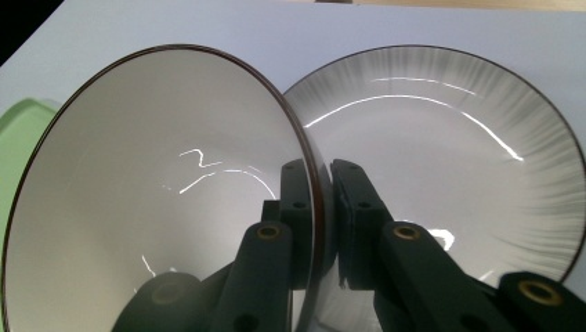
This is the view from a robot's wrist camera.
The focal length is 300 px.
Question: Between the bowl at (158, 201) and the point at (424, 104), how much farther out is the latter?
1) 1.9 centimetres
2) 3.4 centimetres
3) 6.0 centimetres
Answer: 2)

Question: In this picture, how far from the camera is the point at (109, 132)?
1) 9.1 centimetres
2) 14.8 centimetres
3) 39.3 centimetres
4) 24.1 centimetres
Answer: 2)

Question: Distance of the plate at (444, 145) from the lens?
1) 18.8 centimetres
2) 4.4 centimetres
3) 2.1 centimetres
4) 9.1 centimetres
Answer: 1)

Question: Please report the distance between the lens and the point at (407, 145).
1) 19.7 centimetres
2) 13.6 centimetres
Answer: 1)

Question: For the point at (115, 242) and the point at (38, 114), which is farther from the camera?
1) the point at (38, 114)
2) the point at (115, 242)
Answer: 1)

